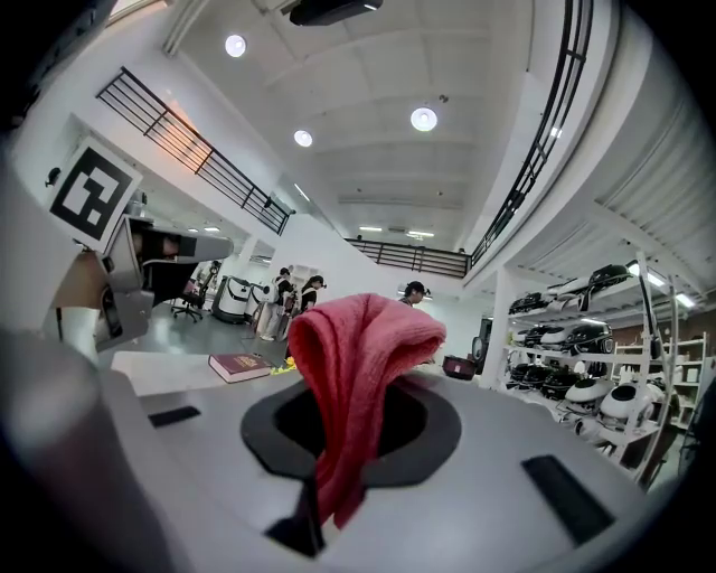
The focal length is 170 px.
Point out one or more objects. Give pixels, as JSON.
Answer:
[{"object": "cloth", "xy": [356, 368]}]

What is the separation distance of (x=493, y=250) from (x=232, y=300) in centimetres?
527.6

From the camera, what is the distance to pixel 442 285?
466.8 centimetres

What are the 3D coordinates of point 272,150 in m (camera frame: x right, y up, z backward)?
(-2.515, 3.854, -3.966)

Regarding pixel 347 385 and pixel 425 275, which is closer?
pixel 347 385

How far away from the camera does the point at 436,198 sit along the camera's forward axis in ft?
17.490

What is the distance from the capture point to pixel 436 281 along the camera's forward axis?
15.569ft

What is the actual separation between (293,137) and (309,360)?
18.995ft

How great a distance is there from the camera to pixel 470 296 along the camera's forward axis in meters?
4.197

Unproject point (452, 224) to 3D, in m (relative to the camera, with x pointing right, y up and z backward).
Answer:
(3.630, 2.133, -5.767)

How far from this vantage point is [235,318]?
10.976 ft

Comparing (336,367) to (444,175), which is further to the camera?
(444,175)

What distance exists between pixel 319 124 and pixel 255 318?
546.4cm

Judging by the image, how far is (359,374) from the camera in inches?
2.84

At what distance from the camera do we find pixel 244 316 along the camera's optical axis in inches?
145.16

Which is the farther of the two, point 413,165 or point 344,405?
point 413,165

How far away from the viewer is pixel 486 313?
4759mm
